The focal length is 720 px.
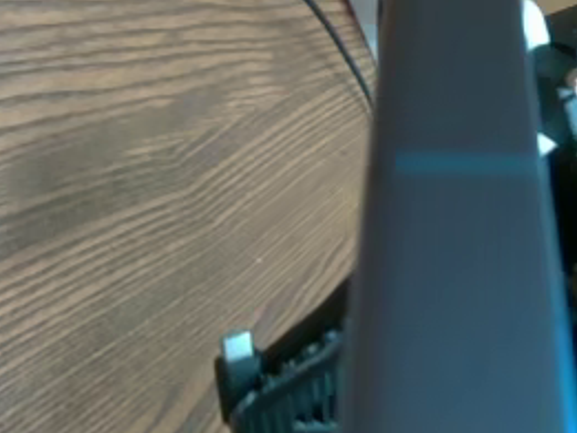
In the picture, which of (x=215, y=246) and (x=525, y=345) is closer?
(x=525, y=345)

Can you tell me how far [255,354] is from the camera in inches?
7.62

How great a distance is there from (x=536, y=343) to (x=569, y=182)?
13.1 cm

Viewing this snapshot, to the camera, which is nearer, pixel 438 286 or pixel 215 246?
pixel 438 286

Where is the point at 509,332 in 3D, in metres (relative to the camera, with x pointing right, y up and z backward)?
(0.018, -0.009, -0.055)

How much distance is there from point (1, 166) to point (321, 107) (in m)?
0.233

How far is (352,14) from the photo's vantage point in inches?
20.58

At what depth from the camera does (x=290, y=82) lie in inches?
17.19

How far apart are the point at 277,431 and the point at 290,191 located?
0.765 feet

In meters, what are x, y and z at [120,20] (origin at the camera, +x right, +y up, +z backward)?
(-0.070, 0.083, -0.332)

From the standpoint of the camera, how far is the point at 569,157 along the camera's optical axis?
16.7cm

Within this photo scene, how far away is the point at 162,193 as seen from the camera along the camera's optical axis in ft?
1.080

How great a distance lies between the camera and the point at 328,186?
1.472ft

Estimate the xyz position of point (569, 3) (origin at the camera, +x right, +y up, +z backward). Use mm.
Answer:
(322, 244, -805)

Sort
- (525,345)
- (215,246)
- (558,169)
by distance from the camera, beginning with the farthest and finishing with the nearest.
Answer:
(215,246)
(558,169)
(525,345)

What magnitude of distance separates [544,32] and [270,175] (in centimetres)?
24.9

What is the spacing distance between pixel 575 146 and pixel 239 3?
0.282 m

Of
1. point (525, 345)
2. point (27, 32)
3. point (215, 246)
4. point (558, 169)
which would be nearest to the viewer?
point (525, 345)

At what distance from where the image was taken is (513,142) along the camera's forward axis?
0.227 ft

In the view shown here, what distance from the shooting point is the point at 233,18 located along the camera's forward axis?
40.2 cm

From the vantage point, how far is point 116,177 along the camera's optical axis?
0.308 m

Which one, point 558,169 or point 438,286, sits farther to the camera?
point 558,169

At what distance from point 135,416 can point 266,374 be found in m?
0.117
